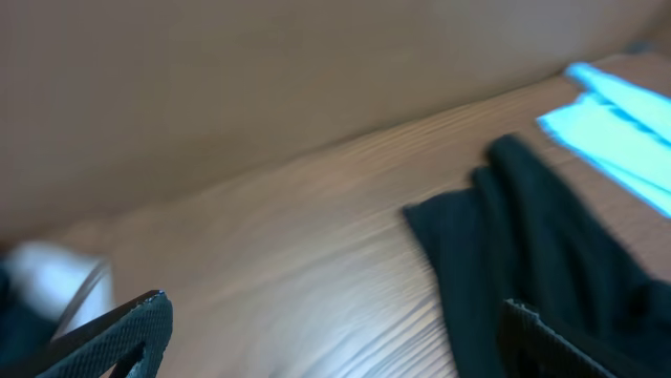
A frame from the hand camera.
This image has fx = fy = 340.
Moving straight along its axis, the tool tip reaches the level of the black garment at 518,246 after 0.290 m.
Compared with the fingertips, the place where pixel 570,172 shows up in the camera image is higher.
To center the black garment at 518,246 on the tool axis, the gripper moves 0.234 m right and 0.185 m down.
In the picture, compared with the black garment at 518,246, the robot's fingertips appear lower.
